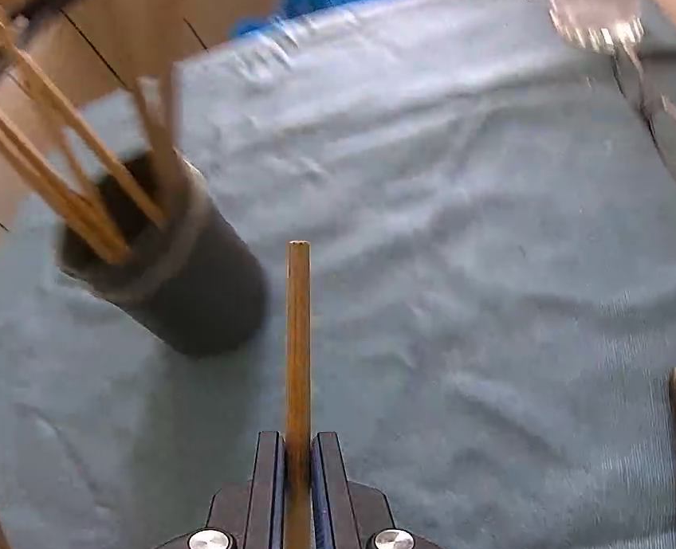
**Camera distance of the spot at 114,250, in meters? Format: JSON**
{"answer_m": 0.242}

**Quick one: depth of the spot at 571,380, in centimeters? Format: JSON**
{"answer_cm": 20.2}

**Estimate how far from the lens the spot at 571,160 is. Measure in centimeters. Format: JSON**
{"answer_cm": 26.9}

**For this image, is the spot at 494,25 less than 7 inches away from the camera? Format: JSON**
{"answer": false}

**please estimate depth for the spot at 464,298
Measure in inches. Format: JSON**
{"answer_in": 9.6}

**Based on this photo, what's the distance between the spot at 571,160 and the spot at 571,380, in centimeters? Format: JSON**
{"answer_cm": 13.9}

